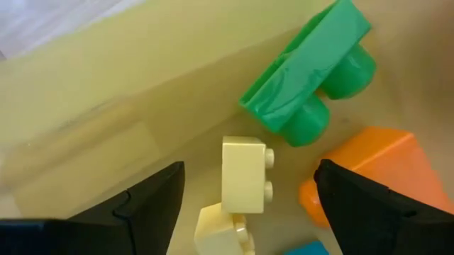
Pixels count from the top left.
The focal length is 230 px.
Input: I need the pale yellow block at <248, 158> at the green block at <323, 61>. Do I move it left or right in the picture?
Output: right
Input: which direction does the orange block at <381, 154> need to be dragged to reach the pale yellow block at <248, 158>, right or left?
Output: left
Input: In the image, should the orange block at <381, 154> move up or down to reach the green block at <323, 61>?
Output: up
